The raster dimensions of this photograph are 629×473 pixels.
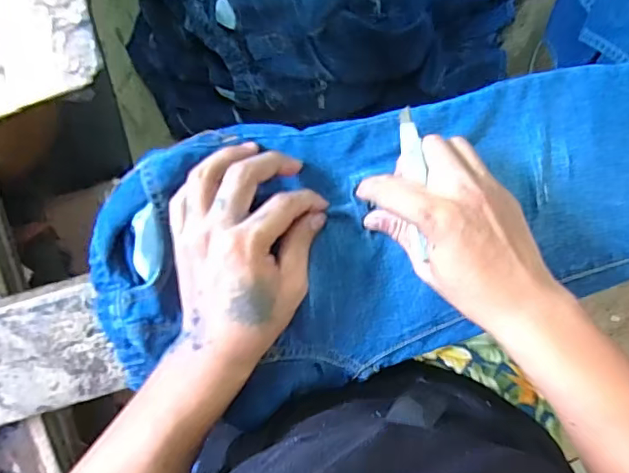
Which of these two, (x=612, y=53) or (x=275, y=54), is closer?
(x=612, y=53)

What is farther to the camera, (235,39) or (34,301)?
(235,39)

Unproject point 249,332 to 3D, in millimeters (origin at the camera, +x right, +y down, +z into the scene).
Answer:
(-42, 65, 350)

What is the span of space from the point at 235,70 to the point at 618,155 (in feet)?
2.651

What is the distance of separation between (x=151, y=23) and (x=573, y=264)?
103.6 cm

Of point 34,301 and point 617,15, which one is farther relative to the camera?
point 617,15

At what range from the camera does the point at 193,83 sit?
3.785 feet

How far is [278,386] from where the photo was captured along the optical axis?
1.355ft

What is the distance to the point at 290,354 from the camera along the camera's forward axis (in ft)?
1.356

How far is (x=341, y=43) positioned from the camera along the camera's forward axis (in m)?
1.092

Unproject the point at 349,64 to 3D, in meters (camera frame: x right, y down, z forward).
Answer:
(0.080, -0.358, 1.122)

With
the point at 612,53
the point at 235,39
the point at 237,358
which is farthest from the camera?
the point at 235,39

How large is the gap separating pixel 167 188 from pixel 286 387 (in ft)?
0.577

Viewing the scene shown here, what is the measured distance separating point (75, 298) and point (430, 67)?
1011 mm

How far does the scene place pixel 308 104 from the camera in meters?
1.118

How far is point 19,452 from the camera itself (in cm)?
47.0

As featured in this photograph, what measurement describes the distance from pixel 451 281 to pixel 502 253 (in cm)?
3.8

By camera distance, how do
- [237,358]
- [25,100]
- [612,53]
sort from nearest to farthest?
[237,358]
[25,100]
[612,53]

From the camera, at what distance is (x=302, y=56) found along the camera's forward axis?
1.071 meters

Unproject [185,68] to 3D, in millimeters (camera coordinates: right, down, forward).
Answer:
(-257, -341, 1149)

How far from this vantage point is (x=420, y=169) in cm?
35.7

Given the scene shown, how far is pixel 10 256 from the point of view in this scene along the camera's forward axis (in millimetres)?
540

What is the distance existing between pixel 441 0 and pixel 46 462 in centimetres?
113.7
